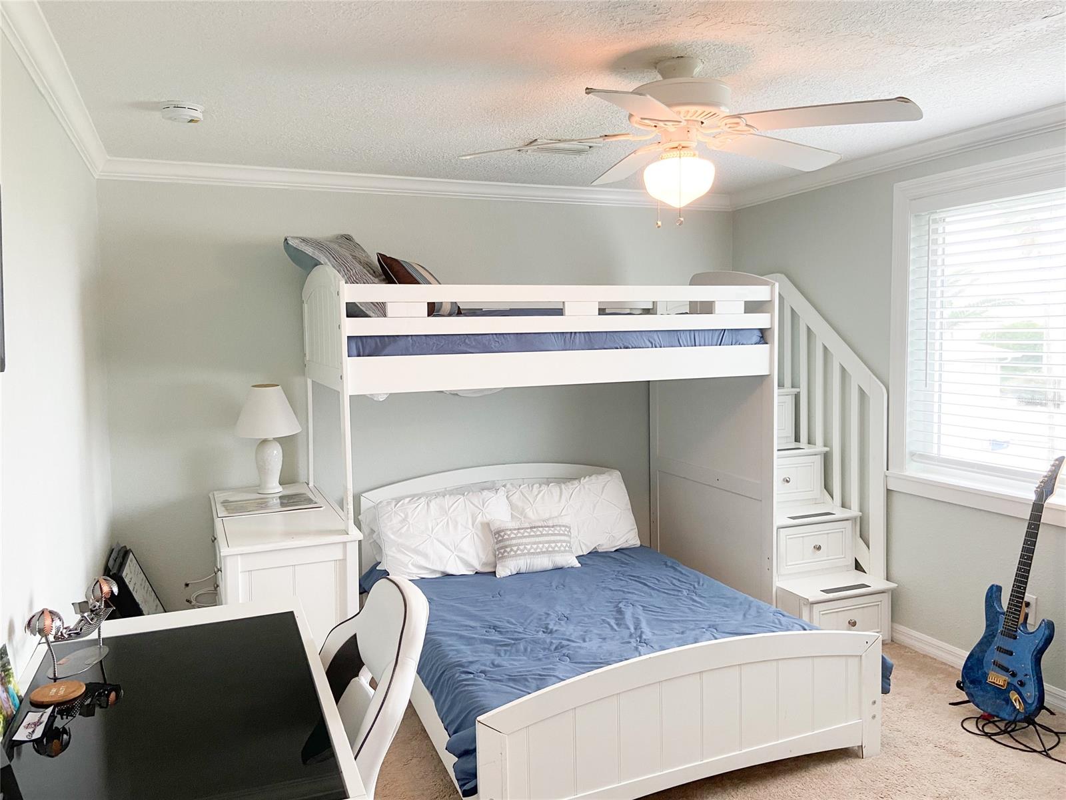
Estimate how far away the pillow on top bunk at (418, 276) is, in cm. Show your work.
Opposite edges: (379, 253), (455, 315)
Physical span ≈ 44.7 cm
Apparent span = √((455 − 379)² + (315 − 253)²) = 98 px
Focal length ≈ 800 px
Distance = focal length × physical span ÷ apparent span = 800 × 44.7 ÷ 98 = 364.9 cm
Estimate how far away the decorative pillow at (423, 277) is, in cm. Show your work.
Opposite edges: (378, 253), (456, 315)
Physical span ≈ 44.9 cm
Apparent span = √((456 − 378)² + (315 − 253)²) = 100 px
Distance = focal length × physical span ÷ apparent span = 800 × 44.9 ÷ 100 = 359.2 cm
